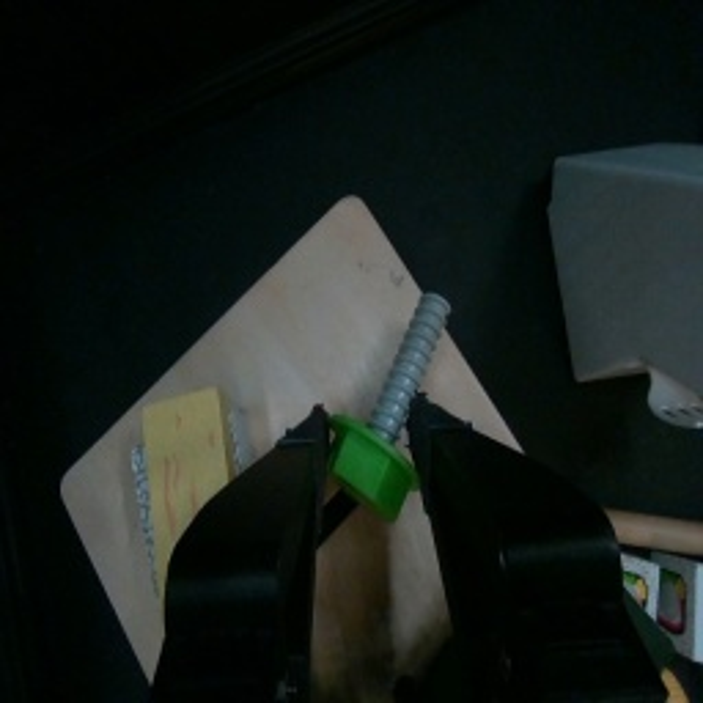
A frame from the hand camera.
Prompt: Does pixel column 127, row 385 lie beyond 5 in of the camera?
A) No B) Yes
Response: B

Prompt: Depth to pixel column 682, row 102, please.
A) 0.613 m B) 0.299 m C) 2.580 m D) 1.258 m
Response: B

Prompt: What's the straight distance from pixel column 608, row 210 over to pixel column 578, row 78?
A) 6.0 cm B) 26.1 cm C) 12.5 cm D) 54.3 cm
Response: C

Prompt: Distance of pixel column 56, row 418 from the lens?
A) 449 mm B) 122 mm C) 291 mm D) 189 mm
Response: C

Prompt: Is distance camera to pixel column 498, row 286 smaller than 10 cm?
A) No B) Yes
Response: A

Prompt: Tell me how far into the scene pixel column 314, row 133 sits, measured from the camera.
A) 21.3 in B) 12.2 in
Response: B

